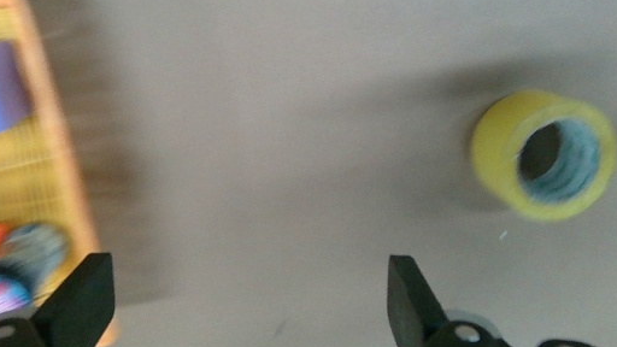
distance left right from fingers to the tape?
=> 10.4 in right
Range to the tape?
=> 17.7 in
